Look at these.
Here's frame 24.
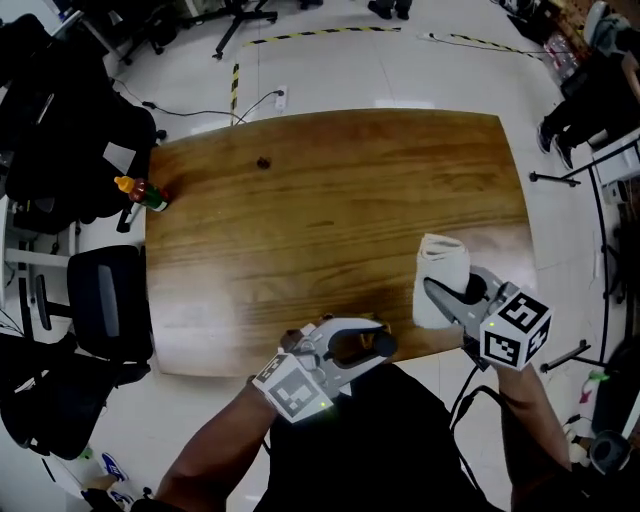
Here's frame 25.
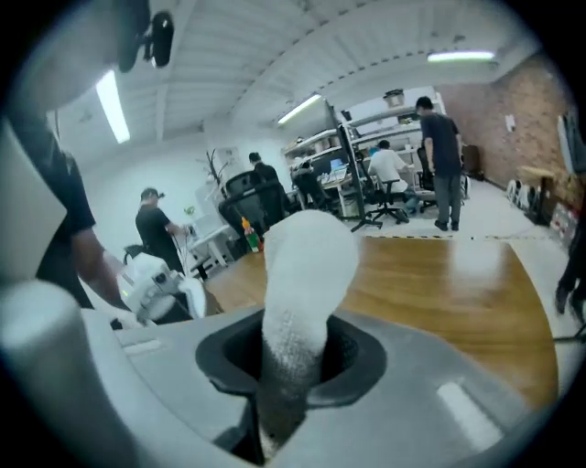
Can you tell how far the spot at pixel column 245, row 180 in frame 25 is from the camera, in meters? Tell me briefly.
Somewhere near 0.93 m.

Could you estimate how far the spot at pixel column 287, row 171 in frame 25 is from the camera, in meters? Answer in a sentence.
It's 3.80 m away.

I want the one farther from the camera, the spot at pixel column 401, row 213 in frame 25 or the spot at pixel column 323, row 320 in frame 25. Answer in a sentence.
The more distant is the spot at pixel column 401, row 213 in frame 25.

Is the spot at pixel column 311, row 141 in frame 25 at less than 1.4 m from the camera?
No.

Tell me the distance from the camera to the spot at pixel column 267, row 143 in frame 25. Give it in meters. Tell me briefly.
Close to 3.30 m.

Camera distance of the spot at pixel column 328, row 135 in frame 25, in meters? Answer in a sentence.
That's 2.93 m.

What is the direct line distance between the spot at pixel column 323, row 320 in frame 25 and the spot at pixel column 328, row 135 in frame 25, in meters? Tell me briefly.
About 3.87 m, straight-line.

